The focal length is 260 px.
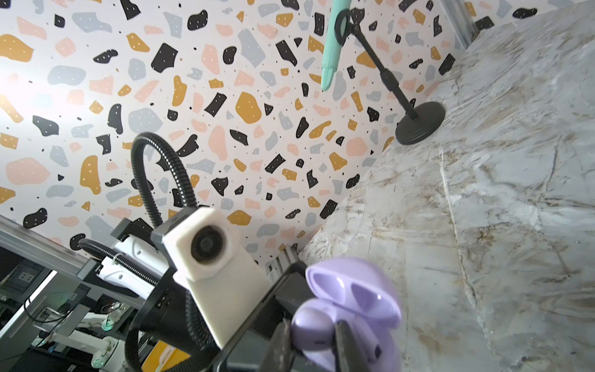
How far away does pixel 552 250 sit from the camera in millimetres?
263

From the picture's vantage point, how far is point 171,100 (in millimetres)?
569

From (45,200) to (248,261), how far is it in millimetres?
602

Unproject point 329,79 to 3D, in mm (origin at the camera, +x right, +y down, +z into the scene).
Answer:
(61, -188, 482)

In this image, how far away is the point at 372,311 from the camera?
0.103 meters

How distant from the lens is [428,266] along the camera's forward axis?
0.362 metres

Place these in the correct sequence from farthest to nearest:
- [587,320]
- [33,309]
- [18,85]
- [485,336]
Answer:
[33,309]
[18,85]
[485,336]
[587,320]

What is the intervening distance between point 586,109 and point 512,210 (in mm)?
167

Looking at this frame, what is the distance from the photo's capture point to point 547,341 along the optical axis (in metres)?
0.226

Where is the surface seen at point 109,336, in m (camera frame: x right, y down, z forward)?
(-0.742, 0.562, 1.055)

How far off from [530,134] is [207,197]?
0.633 metres

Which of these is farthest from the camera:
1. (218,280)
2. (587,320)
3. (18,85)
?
(18,85)

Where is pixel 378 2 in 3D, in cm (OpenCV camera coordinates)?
(19.9, -41.7, 61.2)

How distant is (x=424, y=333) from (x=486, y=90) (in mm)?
451

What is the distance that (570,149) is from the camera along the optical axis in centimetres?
30.9

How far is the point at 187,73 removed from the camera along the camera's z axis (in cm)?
56.5

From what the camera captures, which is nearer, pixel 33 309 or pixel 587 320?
pixel 587 320

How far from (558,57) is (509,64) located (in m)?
0.082

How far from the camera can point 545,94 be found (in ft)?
1.254

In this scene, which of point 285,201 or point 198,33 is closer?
point 198,33

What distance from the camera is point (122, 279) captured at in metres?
0.355

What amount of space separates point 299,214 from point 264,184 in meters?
0.125

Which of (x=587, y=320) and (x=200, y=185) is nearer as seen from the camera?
(x=587, y=320)
